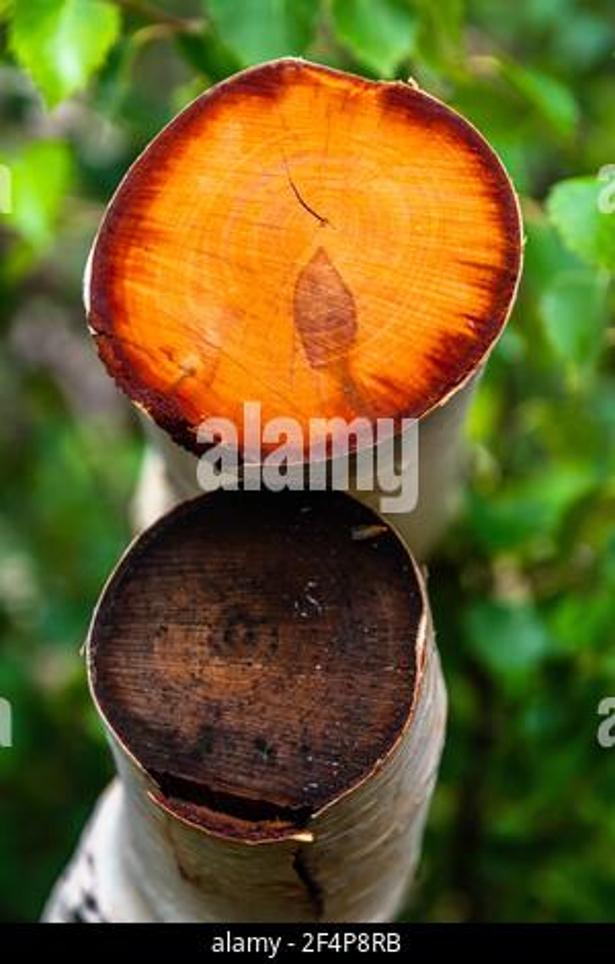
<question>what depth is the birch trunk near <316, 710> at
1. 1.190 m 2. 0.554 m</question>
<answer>2.</answer>
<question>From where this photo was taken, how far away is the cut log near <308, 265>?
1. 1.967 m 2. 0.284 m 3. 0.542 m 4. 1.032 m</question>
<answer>3.</answer>
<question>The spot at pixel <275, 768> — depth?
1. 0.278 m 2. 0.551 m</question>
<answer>2.</answer>
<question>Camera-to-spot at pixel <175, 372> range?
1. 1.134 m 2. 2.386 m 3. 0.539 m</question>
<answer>3.</answer>
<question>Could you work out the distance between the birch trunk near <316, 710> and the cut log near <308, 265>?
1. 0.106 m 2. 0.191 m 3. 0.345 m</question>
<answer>1.</answer>
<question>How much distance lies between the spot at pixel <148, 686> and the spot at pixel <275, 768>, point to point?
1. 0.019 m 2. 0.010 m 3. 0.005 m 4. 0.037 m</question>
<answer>4.</answer>
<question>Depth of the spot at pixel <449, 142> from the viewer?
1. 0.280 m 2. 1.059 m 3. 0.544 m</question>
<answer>3.</answer>
